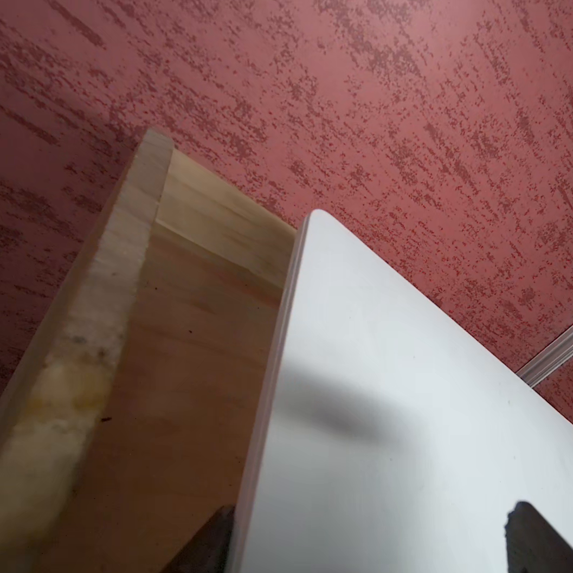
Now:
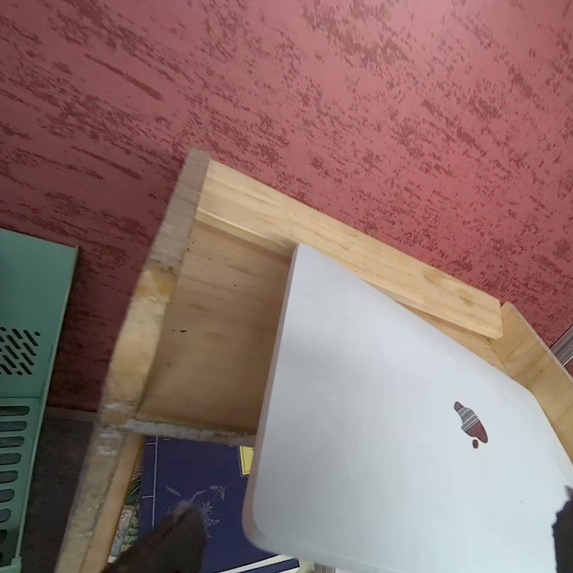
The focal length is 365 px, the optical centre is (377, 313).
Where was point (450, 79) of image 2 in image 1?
[459, 108]
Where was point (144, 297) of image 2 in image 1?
[43, 423]
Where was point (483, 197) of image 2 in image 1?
[467, 236]
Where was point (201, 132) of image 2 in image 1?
[153, 101]
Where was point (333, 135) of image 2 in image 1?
[322, 141]
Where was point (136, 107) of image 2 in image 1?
[63, 47]
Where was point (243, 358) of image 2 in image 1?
[198, 459]
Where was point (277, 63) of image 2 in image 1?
[268, 40]
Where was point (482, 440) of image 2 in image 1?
moved
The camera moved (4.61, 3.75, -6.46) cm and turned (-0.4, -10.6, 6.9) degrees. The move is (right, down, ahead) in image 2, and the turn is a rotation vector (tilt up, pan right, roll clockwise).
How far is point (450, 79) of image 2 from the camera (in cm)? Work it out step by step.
In image 1: (459, 108)
Lens distortion: small, but non-square pixels can throw off triangulation
Depth ≈ 43.8 cm
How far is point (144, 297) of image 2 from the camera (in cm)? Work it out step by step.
In image 1: (43, 423)
Lens distortion: small, but non-square pixels can throw off triangulation
Depth ≈ 16.1 cm
